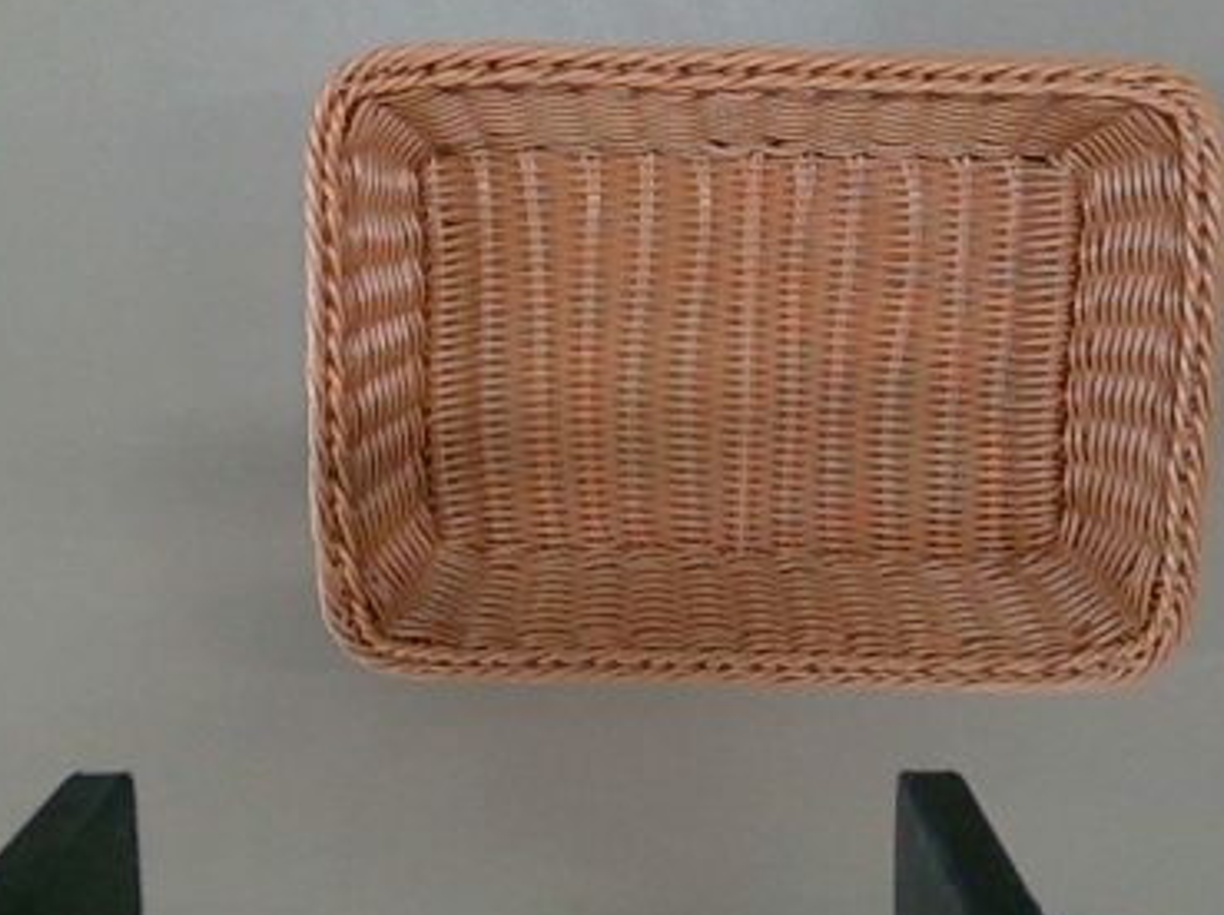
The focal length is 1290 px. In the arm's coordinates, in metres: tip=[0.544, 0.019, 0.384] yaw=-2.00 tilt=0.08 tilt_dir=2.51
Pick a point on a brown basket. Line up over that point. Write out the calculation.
Brown basket: pixel (764, 366)
Spot straight below the gripper: (590, 318)
Error right in the picture: about 0.073 m
Error up in the picture: about -0.022 m
Picture right, in the arm's axes = (cos(yaw), sin(yaw)) = (cos(-2.00), sin(-2.00)) = (-0.416, -0.909)
Picture up, in the arm's axes = (-sin(yaw), cos(yaw)) = (0.909, -0.416)
Move = error right * picture right + error up * picture up = 0.073 * (-0.416, -0.909) + (-0.022) * (0.909, -0.416) = (-0.050, -0.057) m
Target = tip + move = (0.544, 0.019) + (-0.050, -0.057) = (0.494, -0.038) m
Length of the move = sqrt((-0.050)^2 + (-0.057)^2) = 0.076 m
Lined up already (within 0.02 m)? 0.076 >= 0.02, so no
